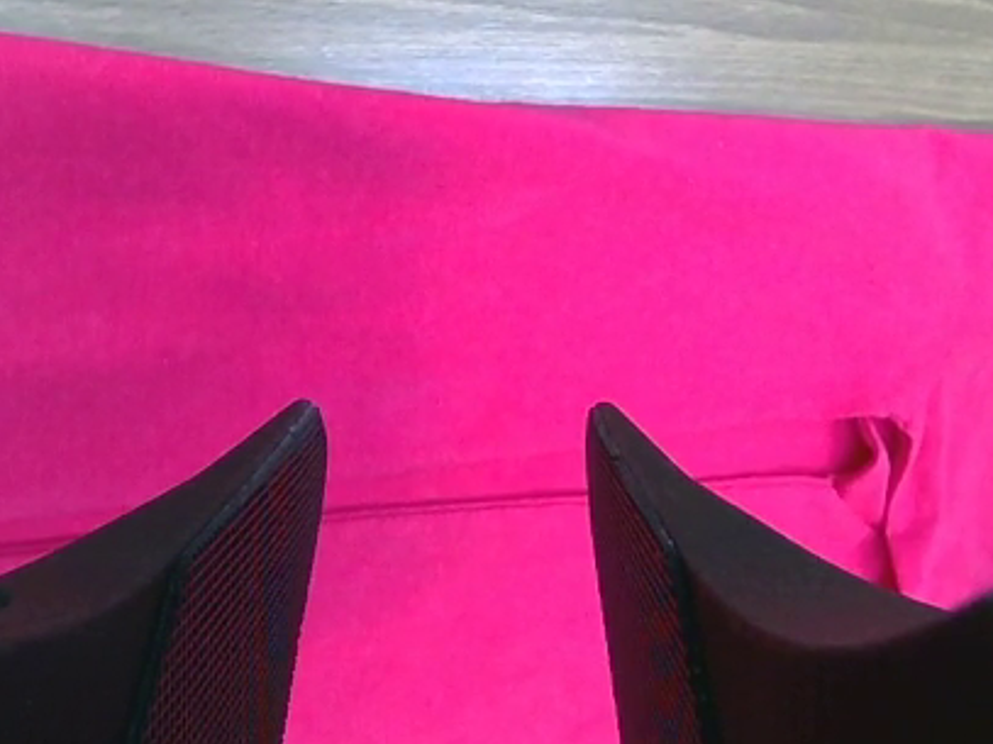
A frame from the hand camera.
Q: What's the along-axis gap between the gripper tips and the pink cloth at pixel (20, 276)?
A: 5.3 centimetres
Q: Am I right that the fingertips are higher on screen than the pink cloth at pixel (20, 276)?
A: Nope
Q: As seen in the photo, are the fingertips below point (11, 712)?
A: Nope
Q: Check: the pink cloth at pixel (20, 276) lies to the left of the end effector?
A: Yep
